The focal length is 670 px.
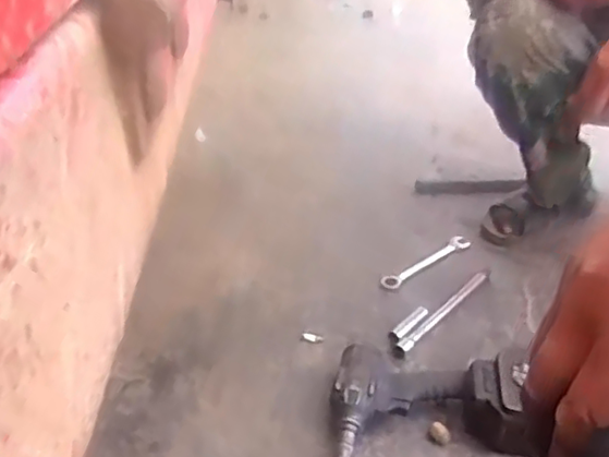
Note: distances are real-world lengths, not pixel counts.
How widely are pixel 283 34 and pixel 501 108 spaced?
1.097 meters

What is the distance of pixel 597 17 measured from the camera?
1055 millimetres

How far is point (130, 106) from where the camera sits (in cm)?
15.2

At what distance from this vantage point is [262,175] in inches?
52.40

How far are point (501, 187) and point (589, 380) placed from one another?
1.098 meters

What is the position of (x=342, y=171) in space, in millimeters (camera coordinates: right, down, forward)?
(75, -110, 1355)

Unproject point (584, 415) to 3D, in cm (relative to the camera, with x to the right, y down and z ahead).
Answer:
(10.3, 6.9, 25.0)

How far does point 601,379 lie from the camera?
0.811 ft

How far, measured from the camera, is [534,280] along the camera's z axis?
43.18 inches

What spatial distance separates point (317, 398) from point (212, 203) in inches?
19.36

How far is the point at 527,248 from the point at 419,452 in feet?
1.702

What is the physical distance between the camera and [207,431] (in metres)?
0.803

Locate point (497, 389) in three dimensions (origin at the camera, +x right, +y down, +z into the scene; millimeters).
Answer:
(226, 191, 792)

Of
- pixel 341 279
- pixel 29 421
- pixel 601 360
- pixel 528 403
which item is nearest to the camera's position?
pixel 29 421

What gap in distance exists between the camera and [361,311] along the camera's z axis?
1.007m

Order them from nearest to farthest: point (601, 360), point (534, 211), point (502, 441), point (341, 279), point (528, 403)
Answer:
point (601, 360) < point (528, 403) < point (502, 441) < point (341, 279) < point (534, 211)

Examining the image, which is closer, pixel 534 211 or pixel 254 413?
pixel 254 413

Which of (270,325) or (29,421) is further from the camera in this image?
(270,325)

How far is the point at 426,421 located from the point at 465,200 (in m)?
0.572

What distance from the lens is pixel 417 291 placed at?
105.2 centimetres

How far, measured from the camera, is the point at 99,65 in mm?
140

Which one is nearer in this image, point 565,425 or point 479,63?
point 565,425

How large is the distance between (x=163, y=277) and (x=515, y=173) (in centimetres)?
69.7
